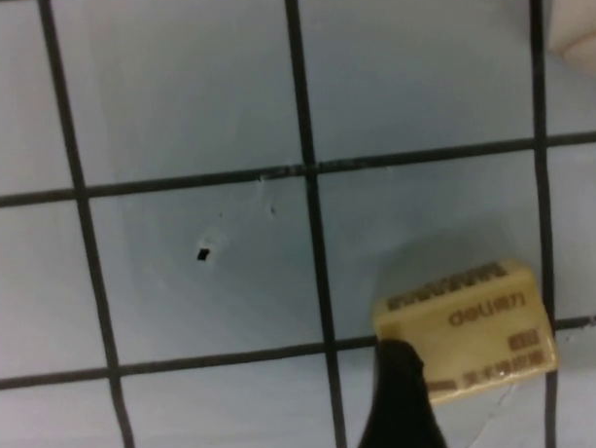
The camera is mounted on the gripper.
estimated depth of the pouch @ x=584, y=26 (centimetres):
11.5
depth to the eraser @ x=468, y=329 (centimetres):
11.7
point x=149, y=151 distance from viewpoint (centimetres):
12.1
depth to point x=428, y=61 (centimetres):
12.0
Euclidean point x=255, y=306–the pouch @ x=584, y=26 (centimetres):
8.6
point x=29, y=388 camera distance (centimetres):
12.9
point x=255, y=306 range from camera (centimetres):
12.7
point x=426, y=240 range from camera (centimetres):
12.6
